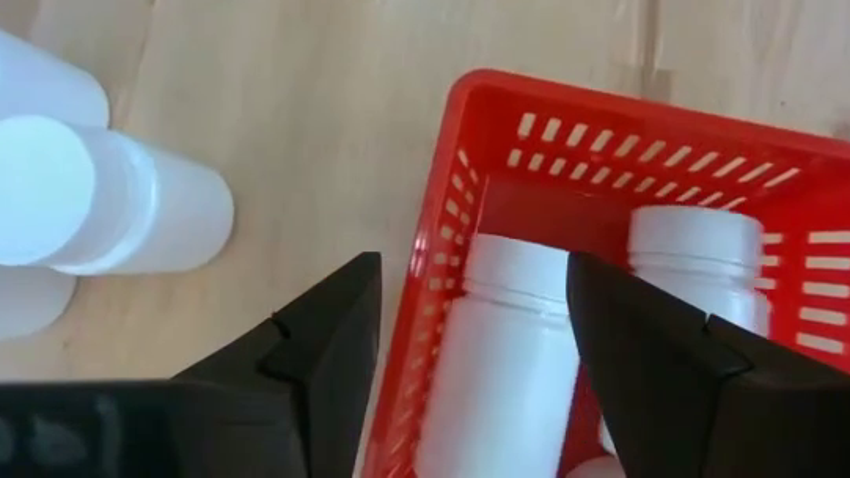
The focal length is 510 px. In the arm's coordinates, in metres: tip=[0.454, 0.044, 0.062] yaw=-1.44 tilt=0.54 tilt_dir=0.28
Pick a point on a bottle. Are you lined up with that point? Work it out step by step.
Bottle: pixel (503, 354)
Going straight down, the gripper lands at: (486, 278)
Error right in the image ~ 0.004 m
Error up in the image ~ -0.020 m
Image right, in the arm's axes = (cos(yaw), sin(yaw)) = (cos(-1.44), sin(-1.44)) = (0.130, -0.991)
Image up, in the arm's axes = (-sin(yaw), cos(yaw)) = (0.991, 0.130)
Move = error right * image right + error up * image up = 0.004 * (0.130, -0.991) + (-0.020) * (0.991, 0.130) = (-0.019, -0.007) m
Goal = tip + move = (0.454, 0.044) + (-0.019, -0.007) = (0.435, 0.037) m
Length of the move = sqrt((-0.019)**2 + (-0.007)**2) = 0.02025 m
Lined up (within 0.02 m)? 0.02025 >= 0.02, so no
